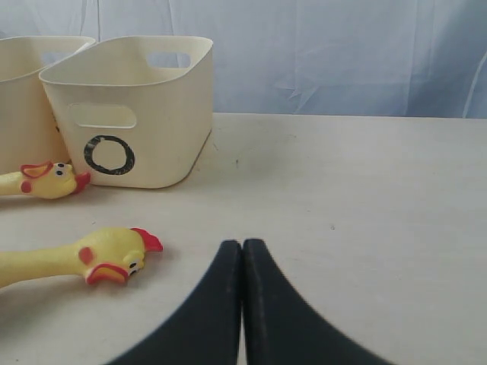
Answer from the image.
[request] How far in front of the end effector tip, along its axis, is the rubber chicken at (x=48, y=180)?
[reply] About 31.4 centimetres
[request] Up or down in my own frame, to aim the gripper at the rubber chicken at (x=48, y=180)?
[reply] Down
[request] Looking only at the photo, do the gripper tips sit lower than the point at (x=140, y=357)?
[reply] No
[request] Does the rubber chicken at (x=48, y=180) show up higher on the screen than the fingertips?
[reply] Yes
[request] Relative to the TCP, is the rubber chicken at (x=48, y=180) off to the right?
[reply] No
